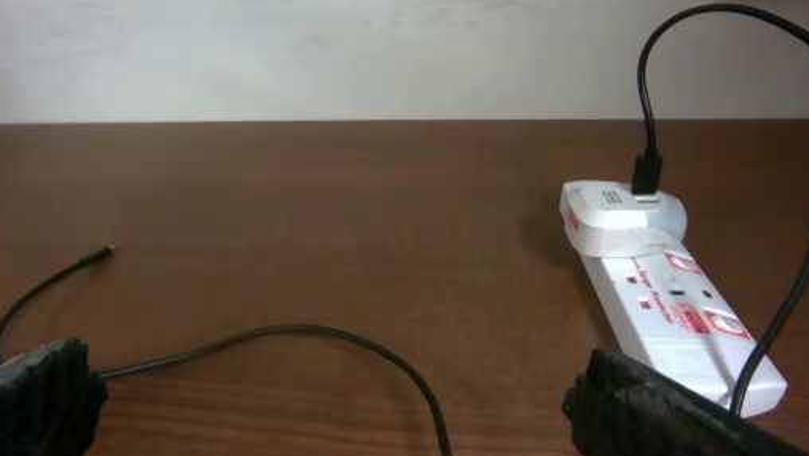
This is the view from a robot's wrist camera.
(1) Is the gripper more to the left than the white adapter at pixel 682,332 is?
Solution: yes
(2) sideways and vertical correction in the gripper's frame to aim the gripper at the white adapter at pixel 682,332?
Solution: 189 mm to the right / 124 mm down
